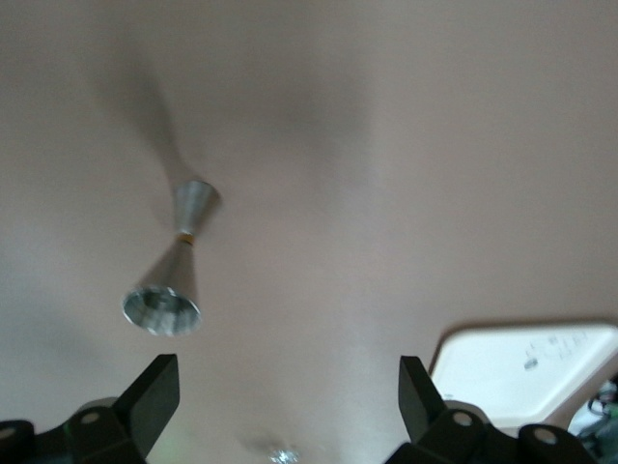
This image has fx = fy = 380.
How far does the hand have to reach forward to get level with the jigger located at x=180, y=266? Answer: 8.5 cm.
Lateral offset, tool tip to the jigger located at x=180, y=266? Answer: Left: 7.7 cm.
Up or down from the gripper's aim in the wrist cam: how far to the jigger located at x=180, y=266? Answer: Up: 3.5 cm.
